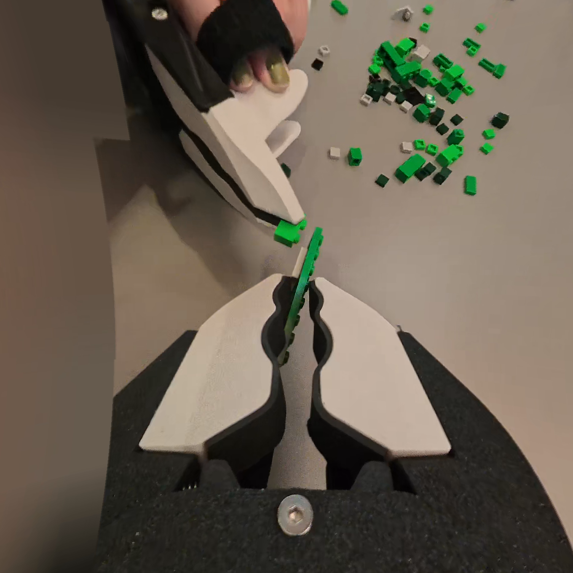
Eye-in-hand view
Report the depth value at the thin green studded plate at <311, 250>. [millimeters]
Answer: It's about 140 mm away.
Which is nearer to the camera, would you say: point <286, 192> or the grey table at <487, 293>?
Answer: That's point <286, 192>.
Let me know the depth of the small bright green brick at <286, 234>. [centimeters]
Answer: Around 14.8 cm.
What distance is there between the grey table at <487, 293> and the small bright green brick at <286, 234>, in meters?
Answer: I get 0.163 m.
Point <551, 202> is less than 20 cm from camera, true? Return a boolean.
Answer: false
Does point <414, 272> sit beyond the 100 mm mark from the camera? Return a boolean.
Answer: true
